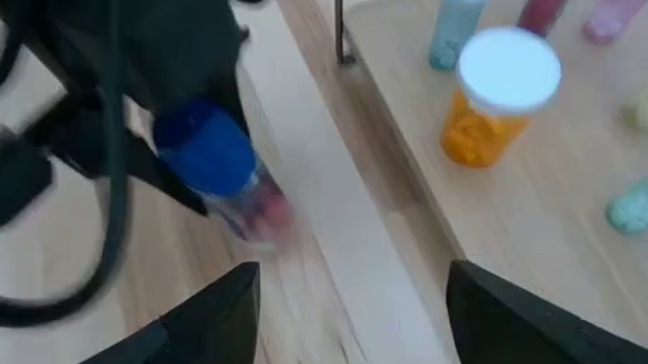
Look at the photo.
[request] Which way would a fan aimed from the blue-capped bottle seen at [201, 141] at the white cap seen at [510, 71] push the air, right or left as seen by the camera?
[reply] Right
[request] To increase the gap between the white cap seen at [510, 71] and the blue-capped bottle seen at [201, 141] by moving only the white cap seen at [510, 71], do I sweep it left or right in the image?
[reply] Right
